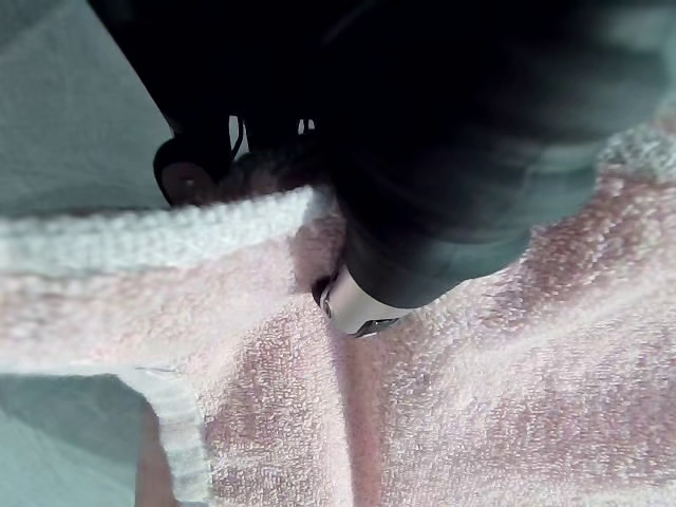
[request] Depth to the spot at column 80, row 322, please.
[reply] 9.8 centimetres
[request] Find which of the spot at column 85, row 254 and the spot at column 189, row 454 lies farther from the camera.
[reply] the spot at column 189, row 454
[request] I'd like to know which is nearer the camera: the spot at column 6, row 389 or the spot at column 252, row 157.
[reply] the spot at column 252, row 157
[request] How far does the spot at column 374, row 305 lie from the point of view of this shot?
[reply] 9.0 centimetres
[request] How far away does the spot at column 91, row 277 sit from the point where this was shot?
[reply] 8.5 centimetres
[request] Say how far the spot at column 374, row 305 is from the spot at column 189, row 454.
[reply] 11.2 centimetres
